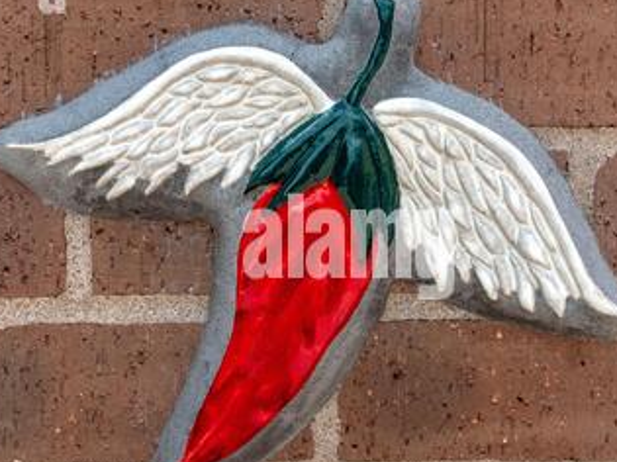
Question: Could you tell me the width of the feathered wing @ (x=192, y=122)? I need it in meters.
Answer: That'd be about 0.052 meters.

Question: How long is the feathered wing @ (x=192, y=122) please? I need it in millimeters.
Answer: Probably 126 millimeters.

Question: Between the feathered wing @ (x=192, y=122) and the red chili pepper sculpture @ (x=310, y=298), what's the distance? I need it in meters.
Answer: The distance is about 0.088 meters.

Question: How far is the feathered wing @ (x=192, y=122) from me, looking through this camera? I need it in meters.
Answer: I'd say 0.750 meters.

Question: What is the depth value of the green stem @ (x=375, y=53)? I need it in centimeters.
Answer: The green stem @ (x=375, y=53) sits about 74.6 centimeters away.

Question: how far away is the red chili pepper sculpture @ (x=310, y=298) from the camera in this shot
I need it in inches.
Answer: The camera is 29.9 inches from the red chili pepper sculpture @ (x=310, y=298).

